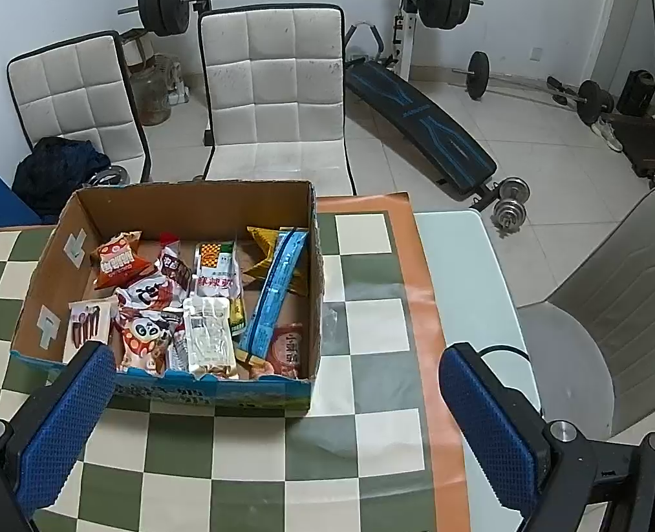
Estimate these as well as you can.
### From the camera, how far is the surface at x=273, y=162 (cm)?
106.4 cm.

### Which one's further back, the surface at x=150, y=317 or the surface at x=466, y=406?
The surface at x=150, y=317.

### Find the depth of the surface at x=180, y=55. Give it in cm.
181.9 cm.

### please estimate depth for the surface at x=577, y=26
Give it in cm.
181.4 cm.

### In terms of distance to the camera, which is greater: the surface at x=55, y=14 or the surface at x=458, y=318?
The surface at x=55, y=14.

